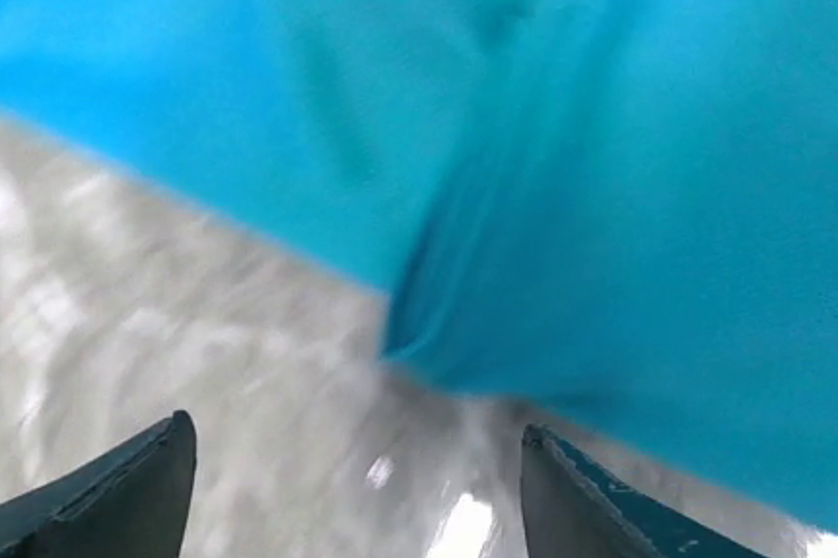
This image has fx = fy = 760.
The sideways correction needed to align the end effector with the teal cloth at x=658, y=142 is 6.9 cm to the right.
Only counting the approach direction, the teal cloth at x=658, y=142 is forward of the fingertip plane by 7.1 cm.
